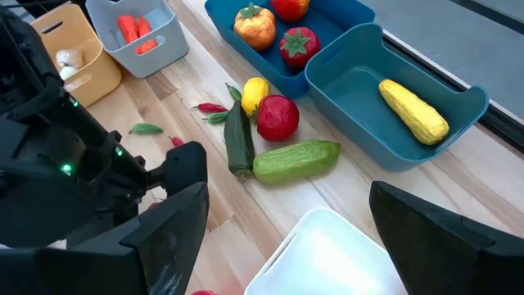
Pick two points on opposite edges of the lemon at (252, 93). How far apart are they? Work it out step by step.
Real size ≈ 5.8 cm
Opposite edges: (243, 107), (264, 78)
Apparent size = √((264 - 243)² + (107 - 78)²) = 36 px
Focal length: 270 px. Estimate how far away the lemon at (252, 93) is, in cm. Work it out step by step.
Depth = focal length · real size / apparent size = 270 · 5.8 / 36 = 43.5 cm
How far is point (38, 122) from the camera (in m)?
0.192
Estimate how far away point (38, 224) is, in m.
0.179
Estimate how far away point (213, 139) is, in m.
0.443
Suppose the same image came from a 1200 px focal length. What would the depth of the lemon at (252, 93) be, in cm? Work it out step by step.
Depth = focal length · real size / apparent size = 1200 · 5.8 / 36 = 193.3 cm
